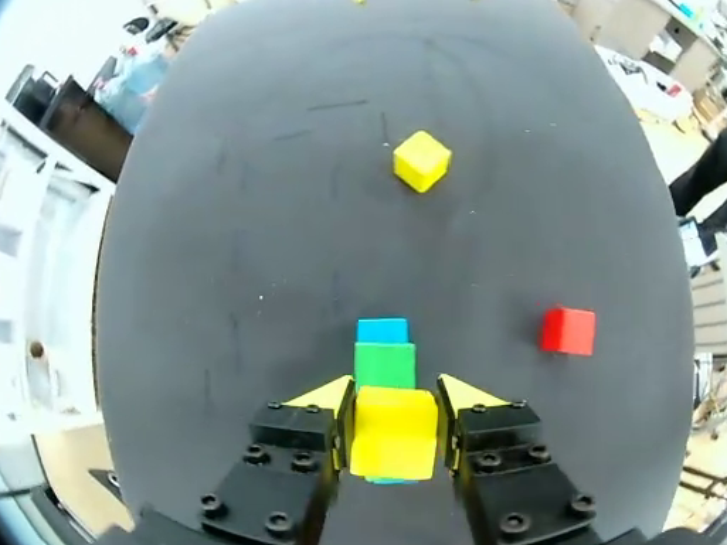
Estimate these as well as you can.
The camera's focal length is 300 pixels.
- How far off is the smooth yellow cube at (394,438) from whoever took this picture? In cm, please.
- 9.4 centimetres
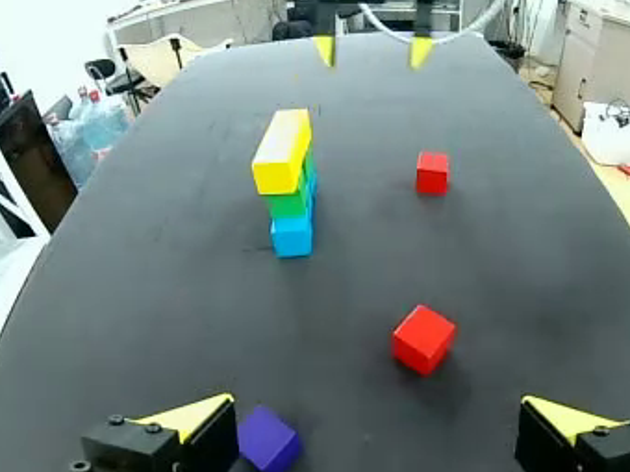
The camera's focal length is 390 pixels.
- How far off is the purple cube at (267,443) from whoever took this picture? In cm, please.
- 20.3 centimetres
